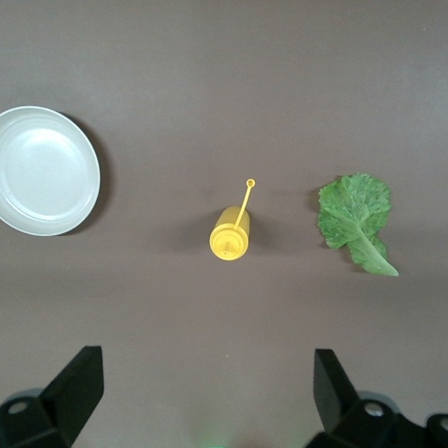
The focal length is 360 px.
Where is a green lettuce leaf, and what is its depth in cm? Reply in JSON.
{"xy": [355, 201], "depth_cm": 54.6}
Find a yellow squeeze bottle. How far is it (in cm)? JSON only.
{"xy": [230, 235], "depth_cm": 42.9}
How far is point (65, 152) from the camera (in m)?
0.560
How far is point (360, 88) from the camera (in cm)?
52.8
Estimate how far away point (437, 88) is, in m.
0.523
